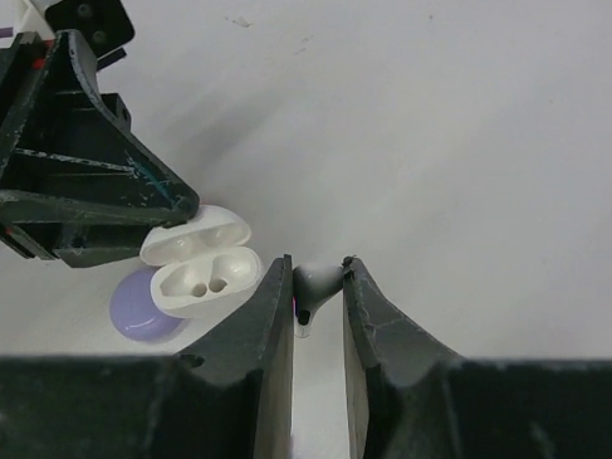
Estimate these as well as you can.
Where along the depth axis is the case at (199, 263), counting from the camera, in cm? 20.4 centimeters
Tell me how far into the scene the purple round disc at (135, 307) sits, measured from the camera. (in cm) 32.6 centimeters
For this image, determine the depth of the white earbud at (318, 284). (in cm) 13.8 centimeters
